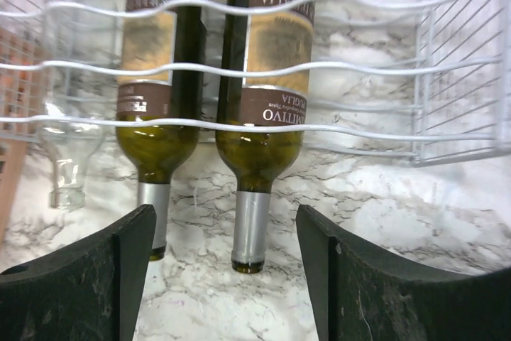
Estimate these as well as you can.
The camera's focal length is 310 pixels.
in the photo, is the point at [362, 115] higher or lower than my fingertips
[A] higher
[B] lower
A

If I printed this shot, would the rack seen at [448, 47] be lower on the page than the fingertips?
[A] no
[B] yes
A

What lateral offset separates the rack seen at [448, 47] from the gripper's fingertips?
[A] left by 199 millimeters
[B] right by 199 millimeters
B

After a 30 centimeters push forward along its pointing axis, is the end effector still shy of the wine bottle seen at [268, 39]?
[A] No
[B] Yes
A

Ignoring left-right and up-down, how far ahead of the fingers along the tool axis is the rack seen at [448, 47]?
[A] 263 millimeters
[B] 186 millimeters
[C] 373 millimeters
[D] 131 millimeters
B

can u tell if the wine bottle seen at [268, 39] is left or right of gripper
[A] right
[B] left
A

